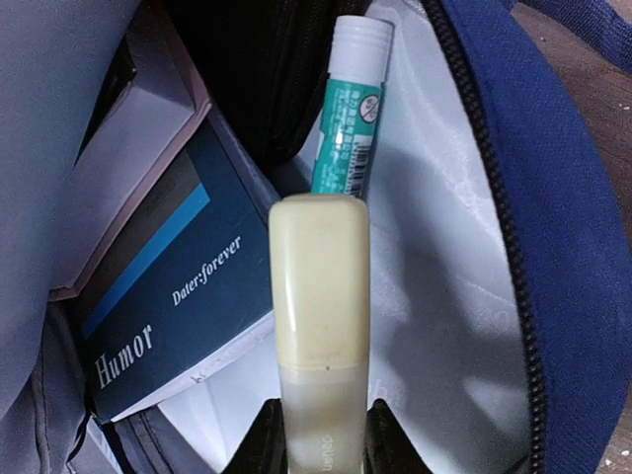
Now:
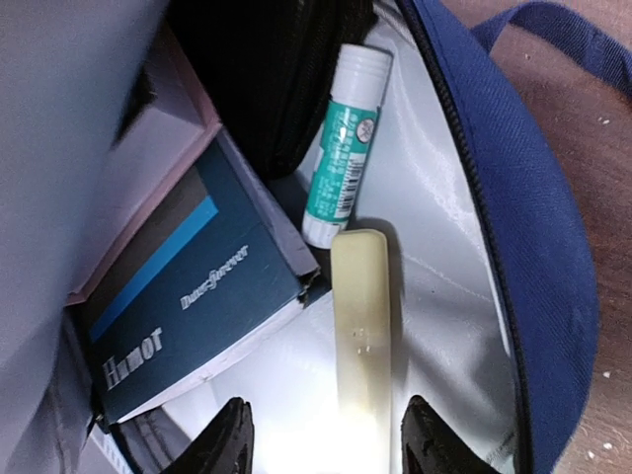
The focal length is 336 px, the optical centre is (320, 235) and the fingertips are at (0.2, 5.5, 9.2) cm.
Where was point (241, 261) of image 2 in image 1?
[233, 254]
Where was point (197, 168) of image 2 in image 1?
[189, 153]
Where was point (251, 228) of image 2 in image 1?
[245, 218]
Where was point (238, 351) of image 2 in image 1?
[231, 351]
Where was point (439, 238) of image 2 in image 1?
[454, 231]
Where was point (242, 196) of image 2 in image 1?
[236, 183]
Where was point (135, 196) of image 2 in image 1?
[125, 183]
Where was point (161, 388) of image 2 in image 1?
[153, 388]
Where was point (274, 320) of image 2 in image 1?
[268, 319]
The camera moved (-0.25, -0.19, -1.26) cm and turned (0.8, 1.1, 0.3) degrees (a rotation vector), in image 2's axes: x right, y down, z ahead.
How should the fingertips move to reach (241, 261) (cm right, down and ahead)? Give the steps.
In image 1: (233, 254)
Lens distortion: small
With the camera's turn undone = (233, 254) rotated by (-0.8, -1.1, -0.3) degrees = (226, 259)
Disparity in x = 226 - 241 = -15 px
Pixels from centre = 226 - 320 = -94 px
Depth = (focal length * move right - pixels from centre * move ahead) / disparity = (336 * (-0.25) - (-94) * (-1.26)) / (-15) = (-84 - 118.44) / (-15) = -202.44 / (-15) = 13.5 cm
Right of the camera = (x - centre x) * depth / focal length = (241 - 320) * 13.5 / 336 = -3.2 cm
Down from the camera = (y - centre y) * depth / focal length = (261 - 235) * 13.5 / 336 = 1.0 cm
Offset = (right, down, depth) - fingertips = (-3.2, 1.0, 13.5) - (0.2, 5.5, 9.2) = (-3.4, -4.5, 4.3) cm
Is that point where the fingertips would close? no
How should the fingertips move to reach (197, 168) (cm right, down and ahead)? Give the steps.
In image 1: (189, 153)
Lens distortion: too large to triangulate
Depth ~ 15.7 cm
Right of the camera ~ -6.1 cm
Down from the camera ~ -3.3 cm
Offset = (right, down, depth) - fingertips = (-6.1, -3.3, 15.7) - (0.2, 5.5, 9.2) = (-6.3, -8.8, 6.5) cm
Is that point where the fingertips would close? no
